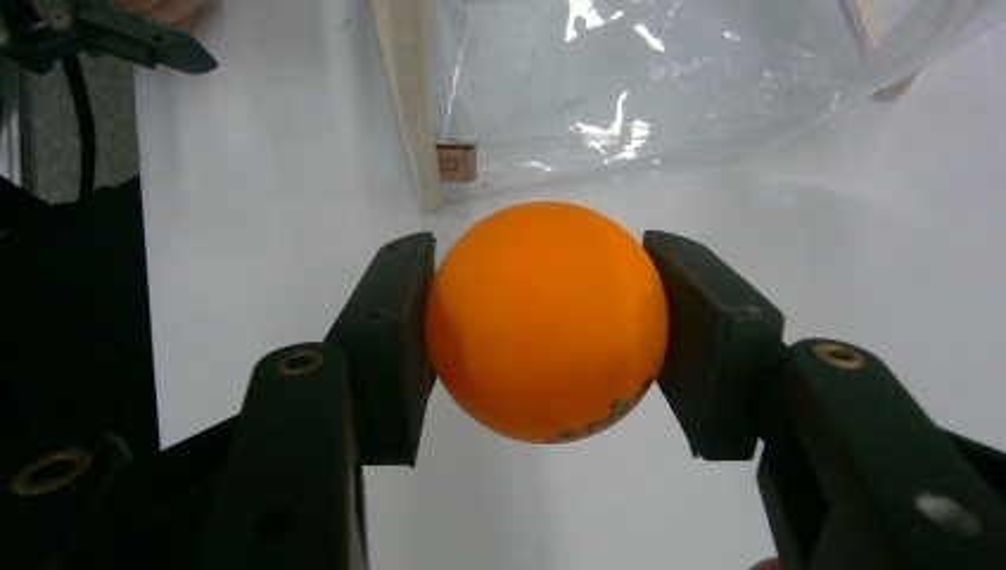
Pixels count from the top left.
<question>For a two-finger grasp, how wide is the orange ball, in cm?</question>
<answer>4.3 cm</answer>
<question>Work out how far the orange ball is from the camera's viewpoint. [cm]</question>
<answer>8.4 cm</answer>
